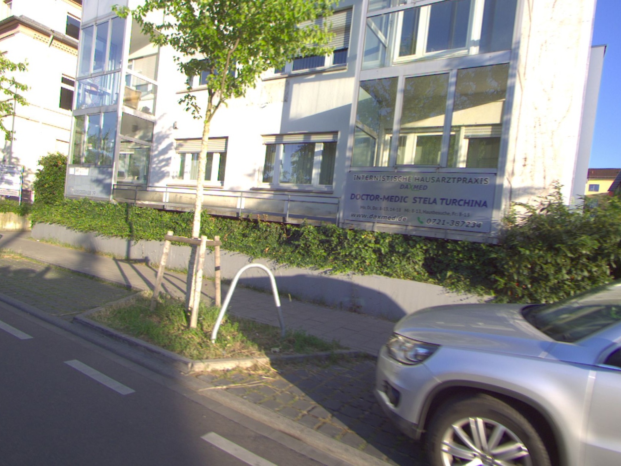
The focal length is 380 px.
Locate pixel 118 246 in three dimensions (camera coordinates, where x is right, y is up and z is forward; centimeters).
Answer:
(-551, -37, 1101)

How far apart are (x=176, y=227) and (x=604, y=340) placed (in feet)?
31.5

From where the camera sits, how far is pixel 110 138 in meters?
15.1

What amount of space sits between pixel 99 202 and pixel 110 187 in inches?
28.1

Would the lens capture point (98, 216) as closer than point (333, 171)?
No

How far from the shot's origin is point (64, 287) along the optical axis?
7.01 m

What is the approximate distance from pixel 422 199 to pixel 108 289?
6149 millimetres

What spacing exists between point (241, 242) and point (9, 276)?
15.0 feet

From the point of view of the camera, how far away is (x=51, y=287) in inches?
273

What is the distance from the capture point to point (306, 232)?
26.9 feet

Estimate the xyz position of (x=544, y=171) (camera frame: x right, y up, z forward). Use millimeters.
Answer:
(4406, 1113, 7230)

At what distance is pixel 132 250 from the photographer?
1066 centimetres

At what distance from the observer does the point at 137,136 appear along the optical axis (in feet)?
46.3

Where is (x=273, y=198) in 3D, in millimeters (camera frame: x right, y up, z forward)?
(-1013, 921, 10612)

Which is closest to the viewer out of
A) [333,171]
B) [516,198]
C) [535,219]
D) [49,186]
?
[535,219]

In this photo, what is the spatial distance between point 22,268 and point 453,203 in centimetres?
928

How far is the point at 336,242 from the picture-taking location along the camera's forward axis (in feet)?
25.0

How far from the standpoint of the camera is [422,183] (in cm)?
701

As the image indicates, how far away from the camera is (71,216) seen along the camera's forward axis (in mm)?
12678

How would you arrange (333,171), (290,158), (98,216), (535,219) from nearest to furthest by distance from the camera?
(535,219), (333,171), (290,158), (98,216)

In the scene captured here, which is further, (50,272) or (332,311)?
(50,272)

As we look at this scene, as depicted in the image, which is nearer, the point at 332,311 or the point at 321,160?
the point at 332,311

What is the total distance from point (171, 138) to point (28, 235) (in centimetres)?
719
